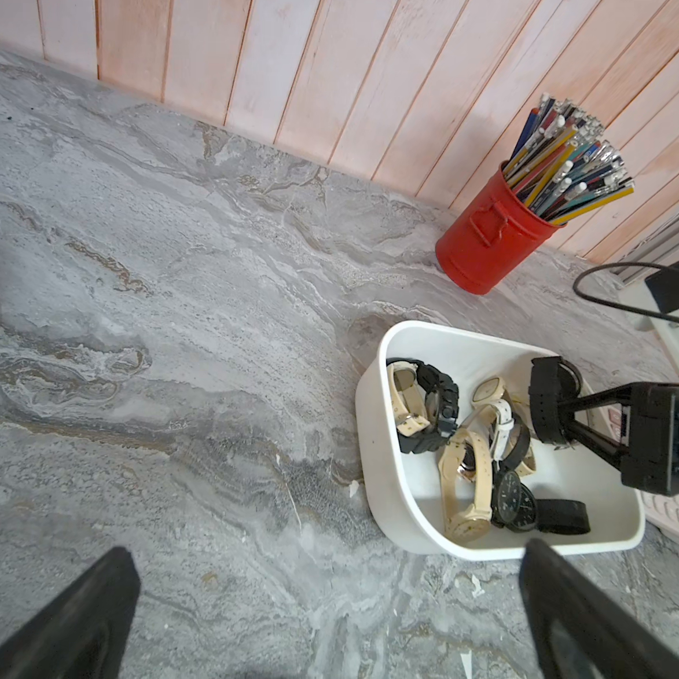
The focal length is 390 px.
(1) If you push the pencil pot @ (497, 231) toward the centre of the photo, on which side of it are you, left or right?
Solution: Right.
(2) If the pencil pot @ (497, 231) were slid straight up to the top edge of the photo, would it still be in the right half?
Solution: Yes.
